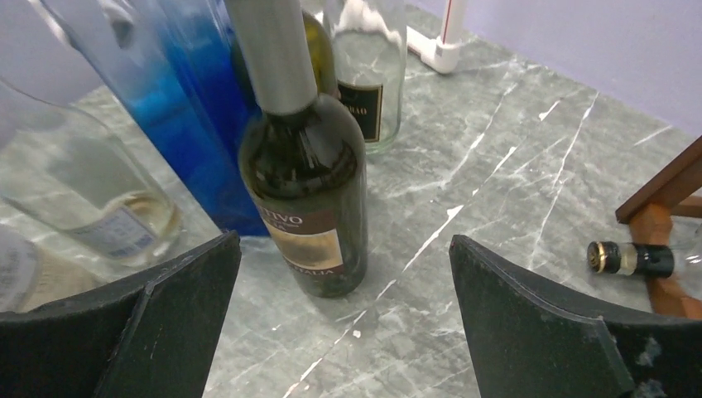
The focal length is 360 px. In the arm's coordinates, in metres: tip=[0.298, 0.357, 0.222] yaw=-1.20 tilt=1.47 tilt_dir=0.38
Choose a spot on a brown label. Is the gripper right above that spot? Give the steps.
Brown label: pixel (303, 232)
Going straight down, the gripper lands at: (365, 349)
Error right in the image: about -0.030 m
Error up in the image: about 0.035 m
Image right, in the arm's axes = (cos(yaw), sin(yaw)) = (cos(-1.20), sin(-1.20)) = (0.362, -0.932)
Image up, in the arm's axes = (-sin(yaw), cos(yaw)) = (0.932, 0.362)
Move = error right * image right + error up * image up = -0.030 * (0.362, -0.932) + 0.035 * (0.932, 0.362) = (0.022, 0.041) m
Goal = tip + move = (0.298, 0.357) + (0.022, 0.041) = (0.320, 0.398) m
Distance to move = sqrt(0.022^2 + 0.041^2) = 0.047 m
Lined up (within 0.02 m)? 0.047 >= 0.02, so no
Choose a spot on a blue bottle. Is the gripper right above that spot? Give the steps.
Blue bottle: pixel (169, 79)
Going straight down, the gripper lands at: (365, 349)
Error right in the image: about -0.111 m
Error up in the image: about 0.116 m
Image right, in the arm's axes = (cos(yaw), sin(yaw)) = (cos(-1.20), sin(-1.20)) = (0.362, -0.932)
Image up, in the arm's axes = (-sin(yaw), cos(yaw)) = (0.932, 0.362)
Move = error right * image right + error up * image up = -0.111 * (0.362, -0.932) + 0.116 * (0.932, 0.362) = (0.068, 0.145) m
Goal = tip + move = (0.298, 0.357) + (0.068, 0.145) = (0.366, 0.502) m
Distance to move = sqrt(0.068^2 + 0.145^2) = 0.160 m
Lined up (within 0.02 m)? 0.160 >= 0.02, so no
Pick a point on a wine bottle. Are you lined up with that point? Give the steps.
Wine bottle: pixel (622, 259)
Going straight down, the gripper lands at: (365, 349)
Error right in the image: about 0.228 m
Error up in the image: about 0.063 m
Image right, in the arm's axes = (cos(yaw), sin(yaw)) = (cos(-1.20), sin(-1.20)) = (0.362, -0.932)
Image up, in the arm's axes = (-sin(yaw), cos(yaw)) = (0.932, 0.362)
Move = error right * image right + error up * image up = 0.228 * (0.362, -0.932) + 0.063 * (0.932, 0.362) = (0.141, -0.190) m
Goal = tip + move = (0.298, 0.357) + (0.141, -0.190) = (0.439, 0.167) m
Distance to move = sqrt(0.141^2 + (-0.190)^2) = 0.237 m
Lined up (within 0.02 m)? 0.237 >= 0.02, so no
